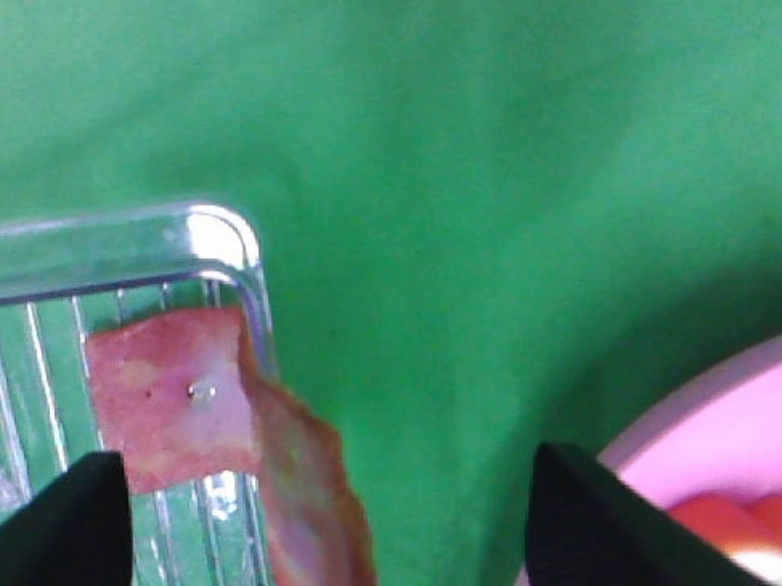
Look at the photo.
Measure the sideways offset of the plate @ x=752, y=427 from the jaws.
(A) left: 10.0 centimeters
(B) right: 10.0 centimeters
B
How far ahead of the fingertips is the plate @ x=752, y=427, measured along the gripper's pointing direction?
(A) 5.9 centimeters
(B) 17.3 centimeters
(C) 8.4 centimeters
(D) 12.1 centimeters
A
